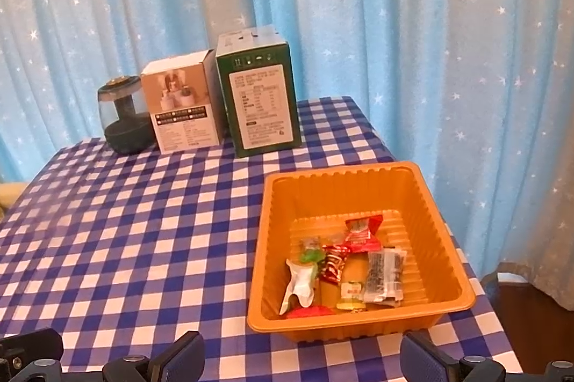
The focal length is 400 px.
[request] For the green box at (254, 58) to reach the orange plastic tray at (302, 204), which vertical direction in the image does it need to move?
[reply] down
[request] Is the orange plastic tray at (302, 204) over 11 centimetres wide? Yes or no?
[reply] yes
